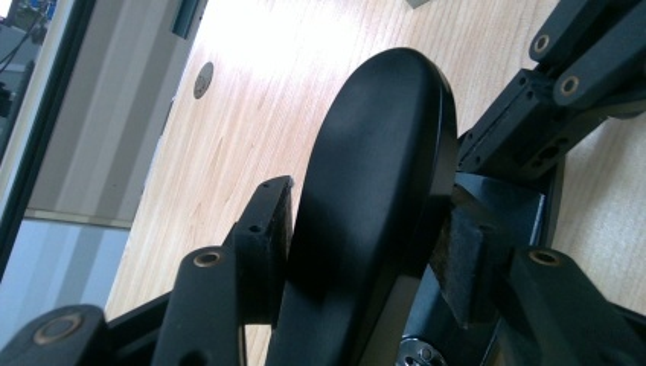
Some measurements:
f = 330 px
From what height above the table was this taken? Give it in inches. 6.1 in
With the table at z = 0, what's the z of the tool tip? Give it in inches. 2.7 in
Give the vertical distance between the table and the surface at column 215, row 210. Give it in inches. 0.0 in
